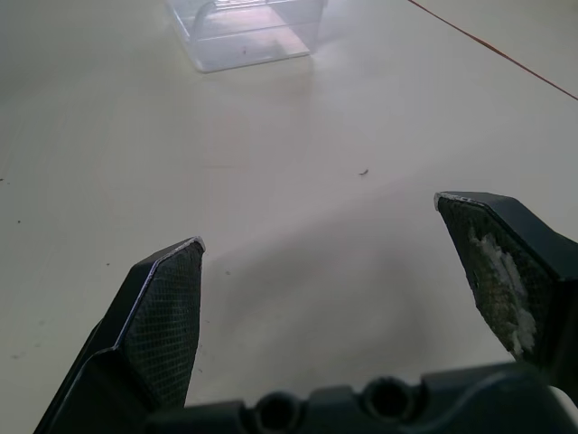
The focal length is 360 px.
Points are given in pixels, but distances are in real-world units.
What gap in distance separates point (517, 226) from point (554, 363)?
0.081ft

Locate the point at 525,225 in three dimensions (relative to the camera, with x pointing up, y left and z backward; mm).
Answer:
(-2, -47, -68)

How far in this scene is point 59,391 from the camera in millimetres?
55

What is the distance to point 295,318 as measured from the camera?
0.12 meters

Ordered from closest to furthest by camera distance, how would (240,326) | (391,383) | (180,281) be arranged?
(391,383), (180,281), (240,326)

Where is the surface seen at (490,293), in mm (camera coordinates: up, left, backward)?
(-16, -45, -76)

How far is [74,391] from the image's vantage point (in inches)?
2.15

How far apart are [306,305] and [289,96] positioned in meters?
0.13

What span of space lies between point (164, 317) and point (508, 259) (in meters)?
0.07

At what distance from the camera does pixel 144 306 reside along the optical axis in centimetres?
6.8

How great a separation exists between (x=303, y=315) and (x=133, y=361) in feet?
0.24

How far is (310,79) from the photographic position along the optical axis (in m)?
0.22

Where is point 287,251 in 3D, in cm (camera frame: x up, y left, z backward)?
(-1.4, -0.1, -14.0)

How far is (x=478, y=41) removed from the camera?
0.27m

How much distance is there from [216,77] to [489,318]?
0.19m

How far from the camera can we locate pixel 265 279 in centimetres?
13.2

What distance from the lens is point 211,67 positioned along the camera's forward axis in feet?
0.68

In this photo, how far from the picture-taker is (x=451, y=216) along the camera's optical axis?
0.09 metres

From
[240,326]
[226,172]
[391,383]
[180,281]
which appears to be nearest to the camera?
[391,383]

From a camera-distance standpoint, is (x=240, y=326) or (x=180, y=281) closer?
(x=180, y=281)

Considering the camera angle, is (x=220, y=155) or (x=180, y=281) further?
(x=220, y=155)

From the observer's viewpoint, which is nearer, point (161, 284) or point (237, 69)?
point (161, 284)
